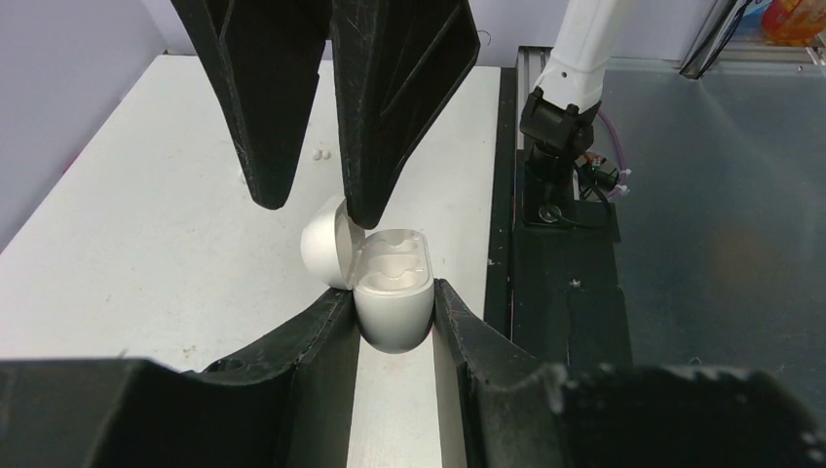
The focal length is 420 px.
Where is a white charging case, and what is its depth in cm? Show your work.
Location: (377, 265)
Edge pixels: (326, 203), (429, 330)
Size in pixels = √((429 - 326)² + (330 - 203)²) = 164 px
Actual size ≈ 4.9 cm
Depth = focal length · actual size / size in pixels = 420 · 4.9 / 164 = 12.5 cm
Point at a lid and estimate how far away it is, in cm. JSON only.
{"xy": [331, 236], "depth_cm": 12.0}
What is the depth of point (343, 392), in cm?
10.3
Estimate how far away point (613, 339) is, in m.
0.482
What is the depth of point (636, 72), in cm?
74.5
